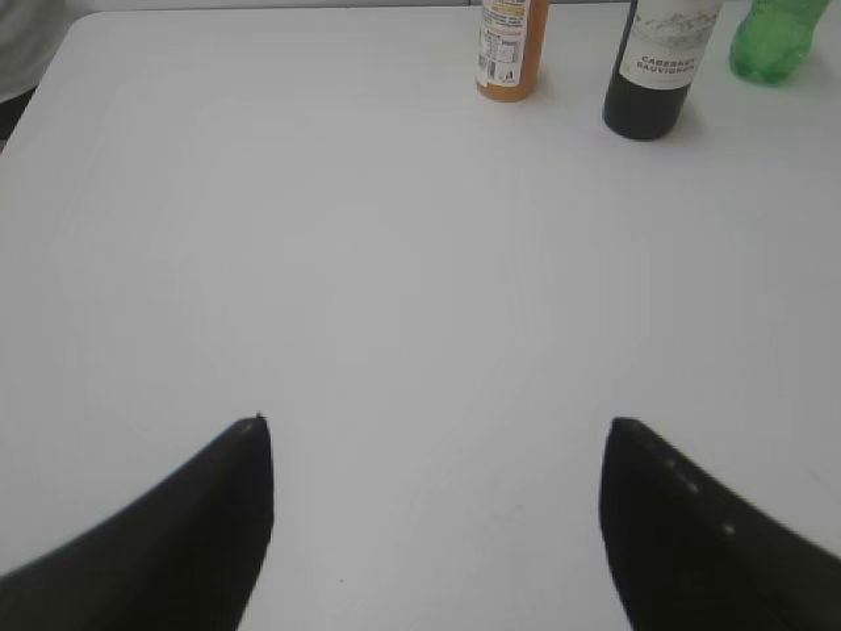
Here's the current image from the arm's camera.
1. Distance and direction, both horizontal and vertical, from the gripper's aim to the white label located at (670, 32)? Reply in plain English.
Approximately 15.3 centimeters right and 8.2 centimeters up.
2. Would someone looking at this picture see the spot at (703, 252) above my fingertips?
Yes.
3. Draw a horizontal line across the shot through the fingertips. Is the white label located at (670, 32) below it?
No.
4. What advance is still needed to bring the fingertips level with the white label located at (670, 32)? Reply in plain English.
The white label located at (670, 32): 34.6 centimeters.
